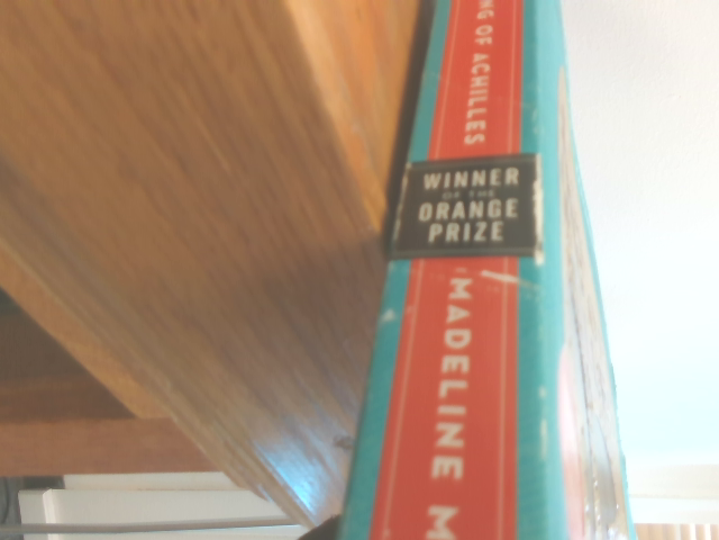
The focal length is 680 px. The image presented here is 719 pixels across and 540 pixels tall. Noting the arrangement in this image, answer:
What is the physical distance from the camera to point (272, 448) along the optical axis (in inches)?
6.86

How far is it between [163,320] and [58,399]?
10.7cm

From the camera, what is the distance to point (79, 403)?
21.7 centimetres

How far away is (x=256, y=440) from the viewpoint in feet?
0.567

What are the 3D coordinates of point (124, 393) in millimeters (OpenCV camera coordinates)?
(-67, 37, 194)

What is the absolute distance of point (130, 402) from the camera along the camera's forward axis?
198 millimetres

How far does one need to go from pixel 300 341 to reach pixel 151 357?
0.128 ft

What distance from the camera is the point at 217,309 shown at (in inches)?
5.06

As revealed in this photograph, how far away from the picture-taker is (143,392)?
192mm

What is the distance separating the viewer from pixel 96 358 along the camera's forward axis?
0.181 meters

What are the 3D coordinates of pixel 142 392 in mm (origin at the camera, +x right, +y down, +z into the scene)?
(-61, 36, 192)

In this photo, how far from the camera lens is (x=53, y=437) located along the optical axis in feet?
0.727

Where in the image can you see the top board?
[215,225]

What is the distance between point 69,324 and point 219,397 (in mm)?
43
